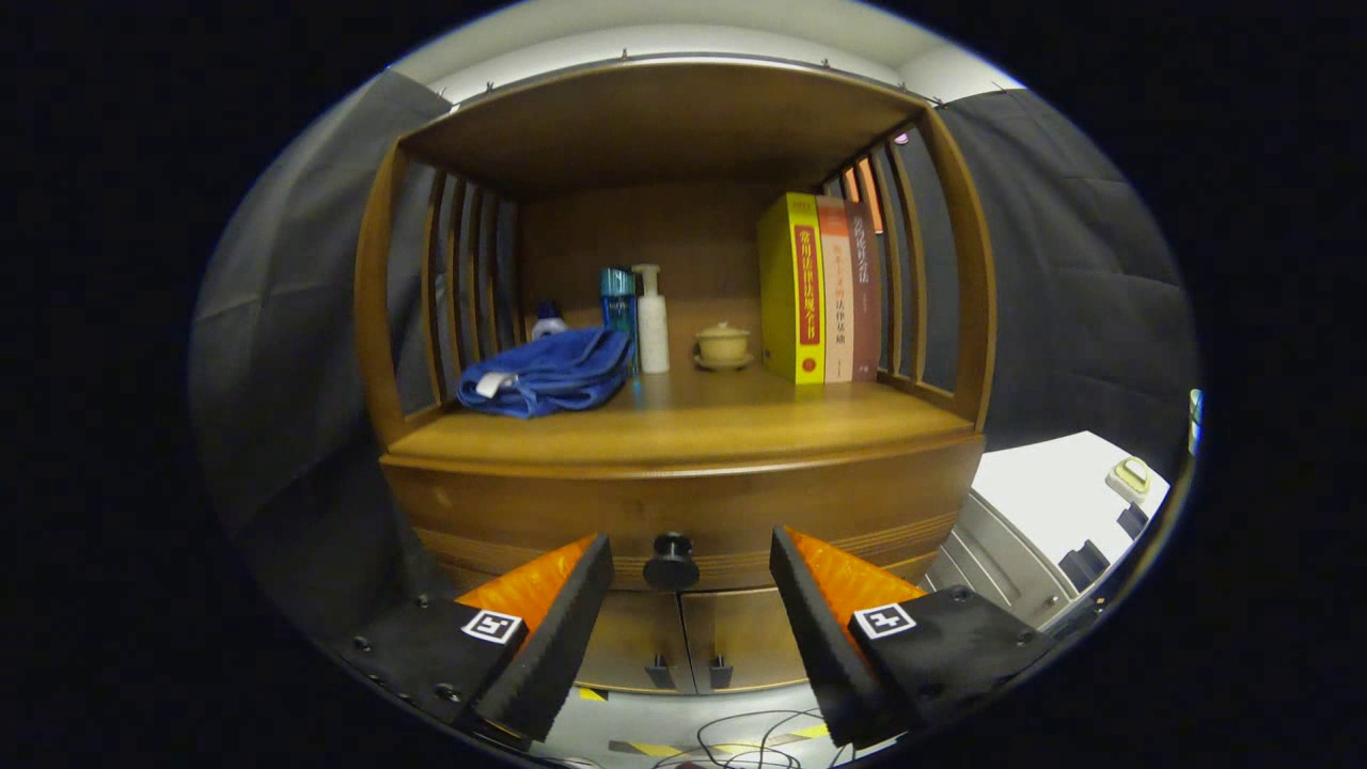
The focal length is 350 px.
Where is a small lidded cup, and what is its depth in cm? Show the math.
Pixel: (723, 345)
Opposite edges: (694, 349), (748, 344)
Size in the image = √((748 - 694)² + (349 - 344)²) = 54 px
Actual size ≈ 7.8 cm
Depth = focal length · actual size / size in the image = 350 · 7.8 / 54 = 50.6 cm
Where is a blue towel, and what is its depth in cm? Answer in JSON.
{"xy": [547, 372], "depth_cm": 34.1}
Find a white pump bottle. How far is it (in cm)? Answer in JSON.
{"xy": [651, 318], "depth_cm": 51.7}
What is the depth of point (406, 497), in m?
0.236
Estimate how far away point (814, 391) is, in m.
0.377
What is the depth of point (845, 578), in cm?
9.4
